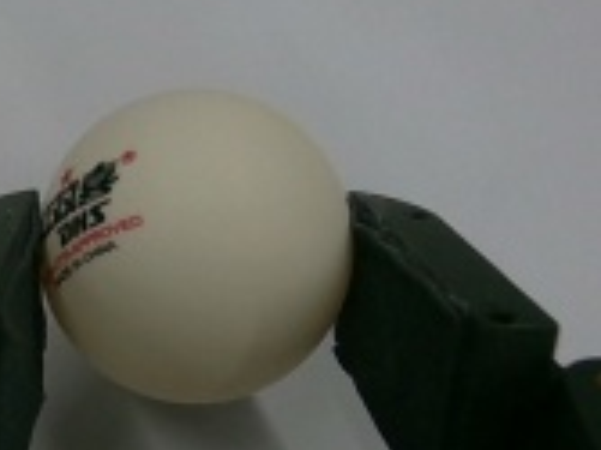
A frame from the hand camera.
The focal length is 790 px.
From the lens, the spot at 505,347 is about 7.2 centimetres away.
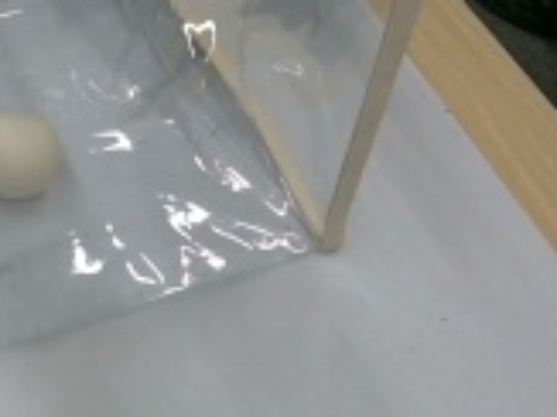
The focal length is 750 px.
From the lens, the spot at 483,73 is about 51.4 centimetres away.
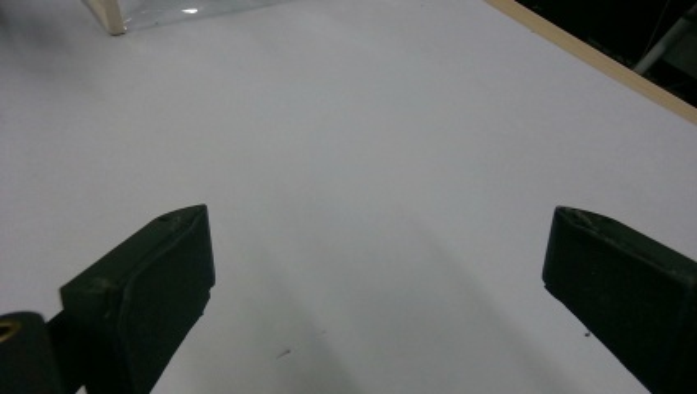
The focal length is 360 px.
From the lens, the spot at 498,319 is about 17.4 centimetres away.
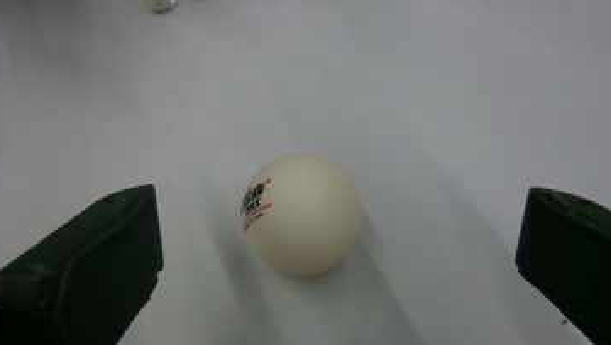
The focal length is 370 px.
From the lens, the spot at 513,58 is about 19.6 centimetres away.
